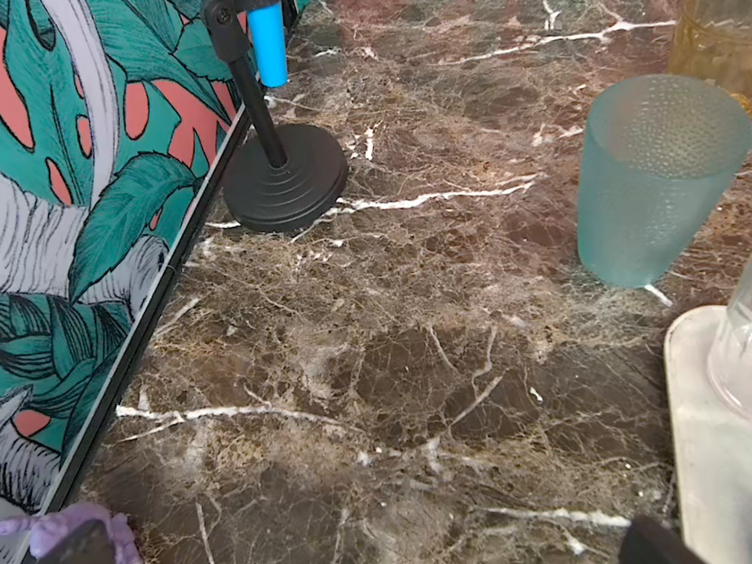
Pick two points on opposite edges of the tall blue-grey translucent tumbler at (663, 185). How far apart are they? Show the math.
Physical size ≈ 7.6 cm
Edges: (585, 133), (707, 214)
Size in pixels = √((707 - 585)² + (214 - 133)²) = 146 px
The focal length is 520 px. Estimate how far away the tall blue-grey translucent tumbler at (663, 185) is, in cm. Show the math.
Depth = focal length · physical size / size in pixels = 520 · 7.6 / 146 = 27.1 cm
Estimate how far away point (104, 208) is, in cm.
42.7
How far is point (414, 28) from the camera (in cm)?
57.2
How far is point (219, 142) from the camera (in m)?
0.588
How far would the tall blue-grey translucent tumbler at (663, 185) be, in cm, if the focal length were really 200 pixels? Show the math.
Depth = focal length · physical size / size in pixels = 200 · 7.6 / 146 = 10.4 cm
